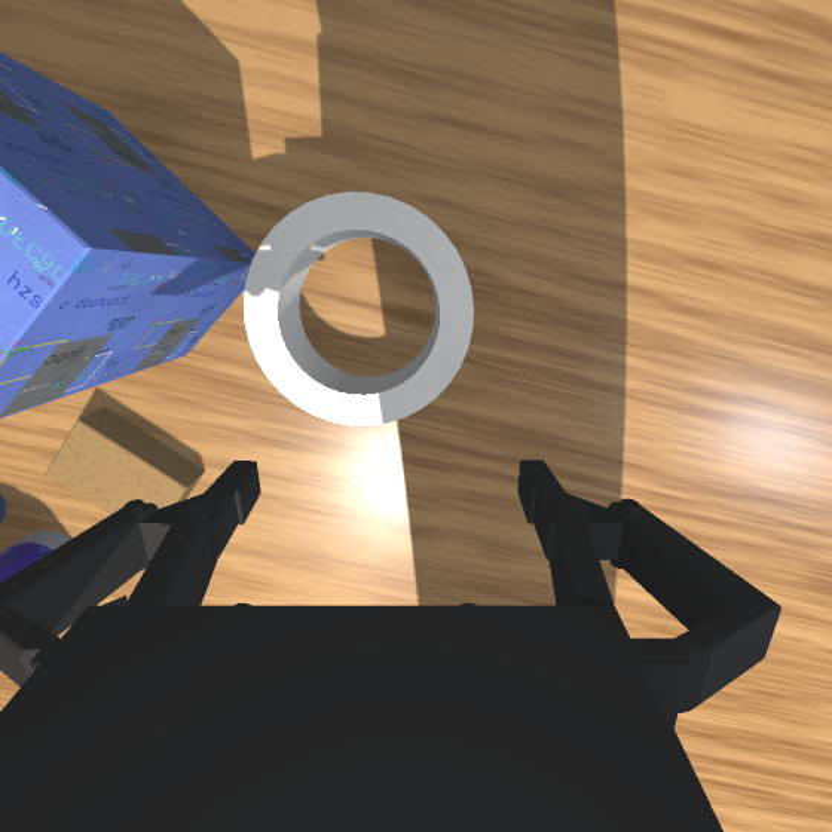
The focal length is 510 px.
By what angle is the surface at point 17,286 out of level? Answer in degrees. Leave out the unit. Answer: 0
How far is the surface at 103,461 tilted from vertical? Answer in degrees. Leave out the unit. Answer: 90
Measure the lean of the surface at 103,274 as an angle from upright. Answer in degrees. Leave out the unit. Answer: 0
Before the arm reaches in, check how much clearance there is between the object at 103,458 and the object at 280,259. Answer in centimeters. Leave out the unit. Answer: 8.5
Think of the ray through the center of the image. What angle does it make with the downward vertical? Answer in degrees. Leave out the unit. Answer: 15
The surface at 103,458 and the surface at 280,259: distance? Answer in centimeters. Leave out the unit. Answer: 15.1
